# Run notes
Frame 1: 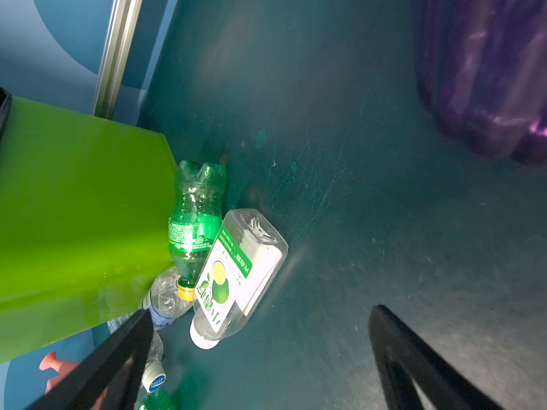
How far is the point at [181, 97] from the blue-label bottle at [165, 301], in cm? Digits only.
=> 28.8
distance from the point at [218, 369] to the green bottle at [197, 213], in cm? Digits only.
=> 19.5
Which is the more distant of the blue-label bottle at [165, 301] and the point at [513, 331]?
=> blue-label bottle at [165, 301]
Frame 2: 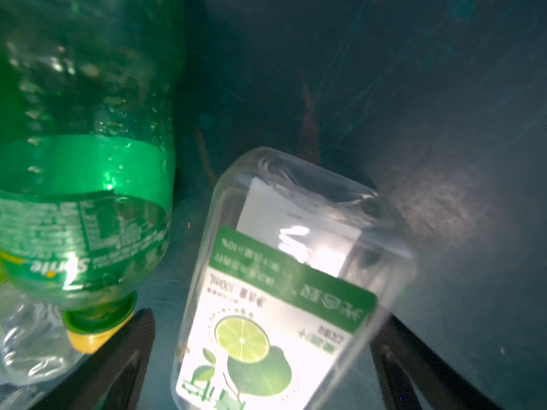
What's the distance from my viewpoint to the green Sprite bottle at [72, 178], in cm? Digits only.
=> 6.2
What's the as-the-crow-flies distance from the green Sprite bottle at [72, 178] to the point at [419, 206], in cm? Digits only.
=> 12.5
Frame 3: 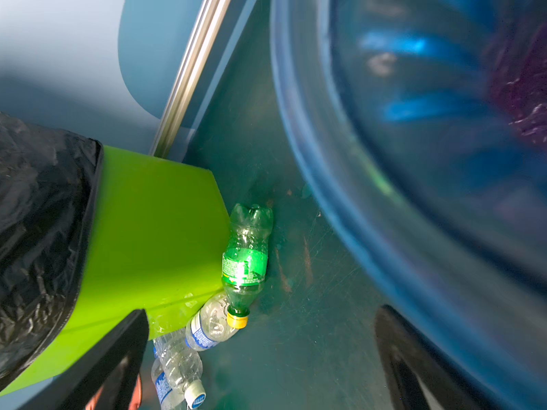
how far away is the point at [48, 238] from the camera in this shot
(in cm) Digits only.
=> 20.6
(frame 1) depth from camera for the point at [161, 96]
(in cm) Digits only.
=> 40.1
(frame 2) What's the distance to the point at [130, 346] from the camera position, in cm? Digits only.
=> 8.1
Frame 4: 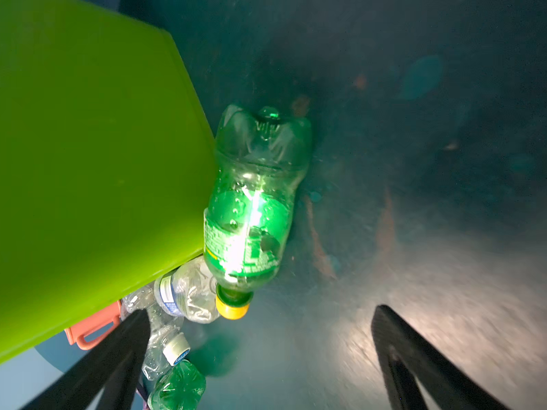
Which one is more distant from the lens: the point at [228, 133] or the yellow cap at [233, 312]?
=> yellow cap at [233, 312]
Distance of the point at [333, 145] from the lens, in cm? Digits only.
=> 15.0
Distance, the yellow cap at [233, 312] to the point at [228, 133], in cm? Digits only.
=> 13.4
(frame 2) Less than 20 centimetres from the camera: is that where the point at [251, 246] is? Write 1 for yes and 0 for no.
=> 1
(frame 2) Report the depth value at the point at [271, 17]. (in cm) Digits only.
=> 8.4
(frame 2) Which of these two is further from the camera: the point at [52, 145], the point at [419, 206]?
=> point at [419, 206]
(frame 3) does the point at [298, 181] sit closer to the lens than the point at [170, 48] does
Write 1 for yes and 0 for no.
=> 1
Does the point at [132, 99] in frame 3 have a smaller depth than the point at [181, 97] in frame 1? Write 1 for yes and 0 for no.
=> 0
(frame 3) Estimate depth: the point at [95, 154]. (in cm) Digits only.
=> 29.6
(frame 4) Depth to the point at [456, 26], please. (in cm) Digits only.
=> 10.4
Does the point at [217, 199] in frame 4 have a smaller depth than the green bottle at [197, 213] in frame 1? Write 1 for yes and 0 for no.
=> 1
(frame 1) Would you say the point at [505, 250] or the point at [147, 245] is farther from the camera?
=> point at [147, 245]
